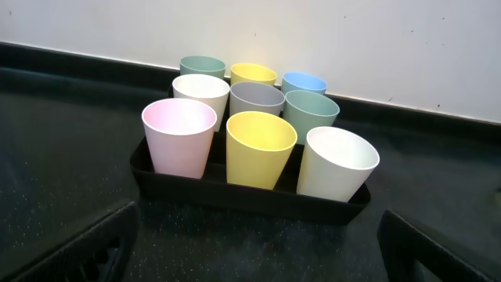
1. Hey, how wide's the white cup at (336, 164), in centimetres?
Approximately 7 centimeters.
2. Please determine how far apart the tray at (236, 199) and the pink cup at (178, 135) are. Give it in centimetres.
Approximately 9 centimeters.
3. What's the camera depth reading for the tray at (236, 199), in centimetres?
Approximately 28 centimeters.
